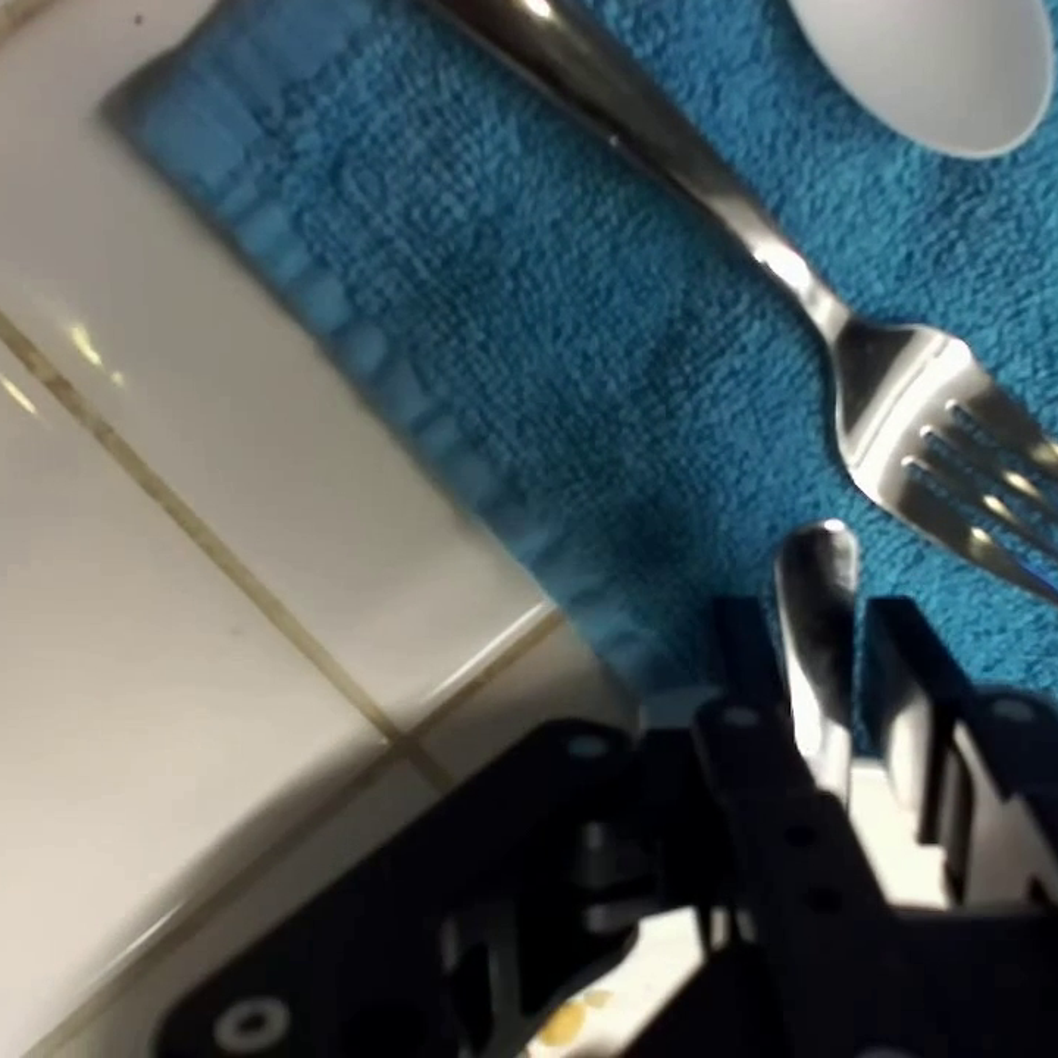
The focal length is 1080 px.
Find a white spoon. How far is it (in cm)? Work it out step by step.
Position in the image: (942, 63)
Endpoints: (838, 79), (1052, 79)
Span in pixels = 1052 - 838 = 214 px
True span ≈ 3.5 cm
Depth = focal length * true span / span in pixels = 1080 * 3.5 / 214 = 17.7 cm
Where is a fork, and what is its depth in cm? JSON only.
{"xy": [942, 443], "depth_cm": 18.3}
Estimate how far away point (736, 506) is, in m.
0.177
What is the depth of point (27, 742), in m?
0.156
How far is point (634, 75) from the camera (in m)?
0.152
